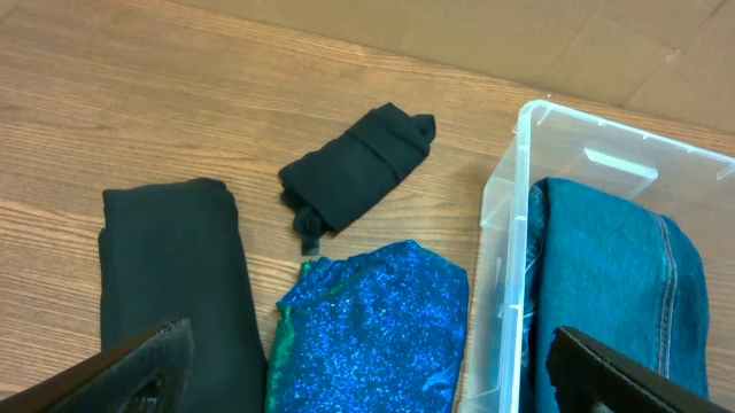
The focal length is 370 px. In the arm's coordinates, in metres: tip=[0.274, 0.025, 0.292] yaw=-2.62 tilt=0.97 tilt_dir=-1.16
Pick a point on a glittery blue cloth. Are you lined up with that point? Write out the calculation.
Glittery blue cloth: pixel (369, 353)
Going straight down, the gripper lands at: (320, 387)
Gap right in the picture ≈ 0.039 m
Gap up in the picture ≈ 0.026 m
Picture right, in the arm's axes = (cos(yaw), sin(yaw)) = (cos(-2.62), sin(-2.62)) = (-0.867, -0.498)
Picture up, in the arm's axes = (-sin(yaw), cos(yaw)) = (0.498, -0.867)
Move = gap right × picture right + gap up × picture up = 0.039 × (-0.867, -0.498) + 0.026 × (0.498, -0.867) = (-0.021, -0.042) m
Goal = tip + move = (0.274, 0.025) + (-0.021, -0.042) = (0.253, -0.017) m
Length of the move = √((-0.021)² + (-0.042)²) = 0.047 m
Lined up (within 0.02 m)? 0.047 ≥ 0.02, so no
